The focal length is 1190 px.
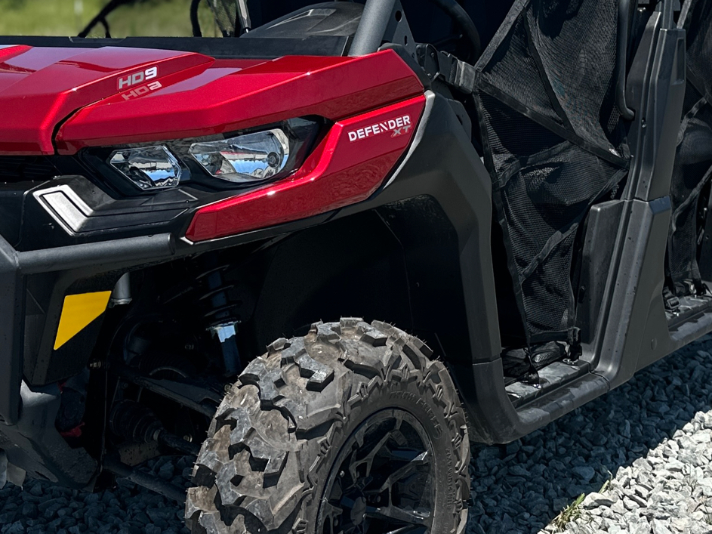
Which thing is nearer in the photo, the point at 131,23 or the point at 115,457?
the point at 115,457

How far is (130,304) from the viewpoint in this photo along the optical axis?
280 cm

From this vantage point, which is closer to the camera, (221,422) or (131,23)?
(221,422)

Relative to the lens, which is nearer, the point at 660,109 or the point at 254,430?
the point at 254,430

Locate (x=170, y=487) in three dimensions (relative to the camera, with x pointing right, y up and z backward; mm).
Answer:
(-449, -530, -2916)

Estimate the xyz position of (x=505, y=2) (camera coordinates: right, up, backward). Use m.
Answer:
(0.47, 0.82, -3.65)

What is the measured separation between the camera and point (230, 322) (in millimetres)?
2809

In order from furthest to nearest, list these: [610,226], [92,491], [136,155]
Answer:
[610,226], [92,491], [136,155]

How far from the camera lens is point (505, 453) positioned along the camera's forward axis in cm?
413

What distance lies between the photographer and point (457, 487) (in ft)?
9.55

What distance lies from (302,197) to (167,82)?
1.22 feet

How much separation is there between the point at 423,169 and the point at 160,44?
0.74 m

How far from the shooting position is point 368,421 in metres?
2.64

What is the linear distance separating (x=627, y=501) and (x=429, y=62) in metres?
1.71

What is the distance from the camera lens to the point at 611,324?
3556 mm

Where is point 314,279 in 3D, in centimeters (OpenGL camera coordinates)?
(-11, -3, -308)

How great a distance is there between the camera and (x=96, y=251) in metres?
2.32

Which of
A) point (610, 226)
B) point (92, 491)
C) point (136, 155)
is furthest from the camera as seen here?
point (610, 226)

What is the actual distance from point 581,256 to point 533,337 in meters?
0.28

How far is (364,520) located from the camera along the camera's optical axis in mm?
2759

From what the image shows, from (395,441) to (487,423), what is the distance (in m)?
0.40

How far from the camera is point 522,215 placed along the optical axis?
11.0ft

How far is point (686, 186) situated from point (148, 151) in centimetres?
241
